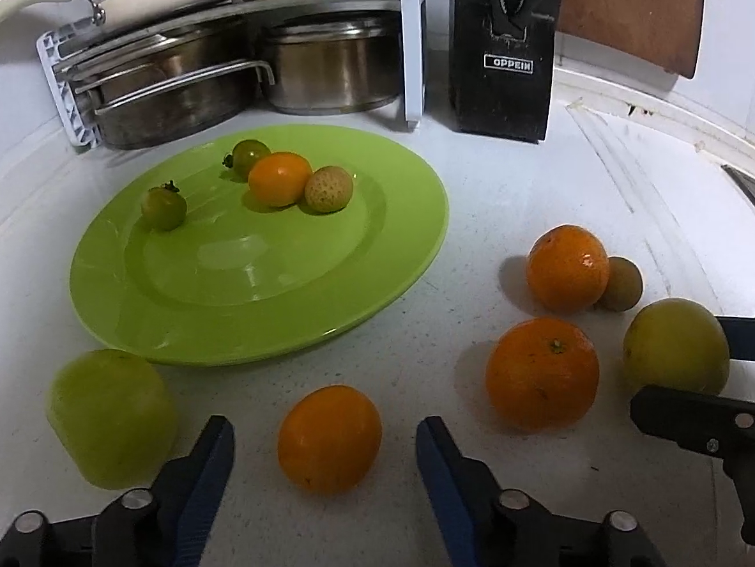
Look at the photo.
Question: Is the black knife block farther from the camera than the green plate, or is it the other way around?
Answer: the black knife block

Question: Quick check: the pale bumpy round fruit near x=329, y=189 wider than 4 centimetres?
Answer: no

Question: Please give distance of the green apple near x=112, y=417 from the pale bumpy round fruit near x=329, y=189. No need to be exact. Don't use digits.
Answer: sixteen centimetres

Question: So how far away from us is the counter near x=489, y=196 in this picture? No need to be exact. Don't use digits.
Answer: twenty-three centimetres

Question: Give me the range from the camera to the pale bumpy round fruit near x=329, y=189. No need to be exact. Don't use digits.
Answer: twenty-one centimetres

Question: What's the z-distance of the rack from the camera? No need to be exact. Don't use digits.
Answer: twenty-two centimetres

